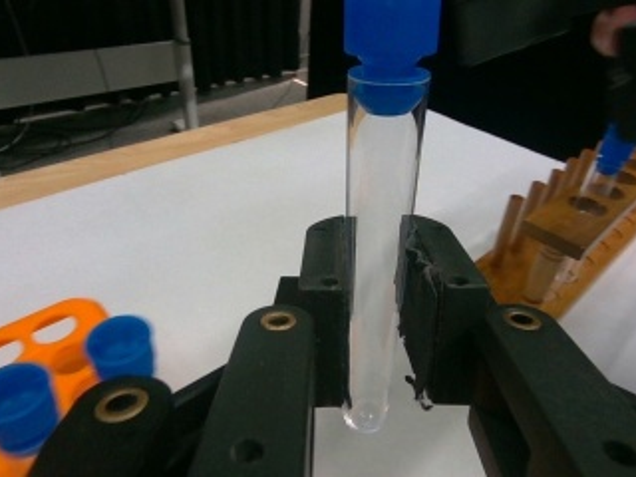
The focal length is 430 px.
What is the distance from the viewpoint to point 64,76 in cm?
152.1

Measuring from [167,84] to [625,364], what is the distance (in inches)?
92.38

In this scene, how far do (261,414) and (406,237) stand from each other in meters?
0.039

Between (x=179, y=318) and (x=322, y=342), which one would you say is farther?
(x=179, y=318)

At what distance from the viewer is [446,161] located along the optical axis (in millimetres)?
480

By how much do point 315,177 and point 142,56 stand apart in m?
1.520

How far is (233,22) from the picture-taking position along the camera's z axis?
2.264 meters

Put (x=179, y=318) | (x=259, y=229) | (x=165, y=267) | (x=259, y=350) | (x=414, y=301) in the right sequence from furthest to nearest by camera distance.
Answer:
1. (x=259, y=229)
2. (x=165, y=267)
3. (x=179, y=318)
4. (x=414, y=301)
5. (x=259, y=350)

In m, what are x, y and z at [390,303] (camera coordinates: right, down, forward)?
(0.014, 0.013, 0.084)

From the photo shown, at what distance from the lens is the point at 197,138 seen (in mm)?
529

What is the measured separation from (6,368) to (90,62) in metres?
1.741

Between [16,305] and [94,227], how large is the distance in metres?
0.085

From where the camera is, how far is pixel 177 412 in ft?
0.214

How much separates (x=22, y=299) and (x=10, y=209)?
11.5 cm

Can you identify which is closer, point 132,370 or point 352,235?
point 352,235

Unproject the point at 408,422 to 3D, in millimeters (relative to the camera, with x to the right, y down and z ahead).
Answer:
(48, 97, 226)

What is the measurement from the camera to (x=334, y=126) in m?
0.538

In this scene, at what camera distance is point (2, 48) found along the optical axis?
5.195 feet

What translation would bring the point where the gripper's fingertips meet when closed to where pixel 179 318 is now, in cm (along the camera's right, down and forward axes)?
(-10.1, 4.3, 16.2)

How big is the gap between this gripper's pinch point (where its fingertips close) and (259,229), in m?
0.252

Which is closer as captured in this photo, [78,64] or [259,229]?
[259,229]

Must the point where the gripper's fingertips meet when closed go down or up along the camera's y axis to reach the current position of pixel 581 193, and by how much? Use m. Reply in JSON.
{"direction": "up", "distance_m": 0.035}

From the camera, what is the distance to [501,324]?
7.0 centimetres

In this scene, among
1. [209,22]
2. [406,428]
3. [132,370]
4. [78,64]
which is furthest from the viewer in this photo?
[209,22]

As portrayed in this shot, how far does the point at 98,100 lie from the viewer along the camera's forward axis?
2.053 metres

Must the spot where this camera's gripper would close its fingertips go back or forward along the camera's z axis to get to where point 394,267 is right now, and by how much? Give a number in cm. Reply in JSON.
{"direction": "back", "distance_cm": 3.4}

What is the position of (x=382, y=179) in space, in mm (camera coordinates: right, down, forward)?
(10, -9, 68)
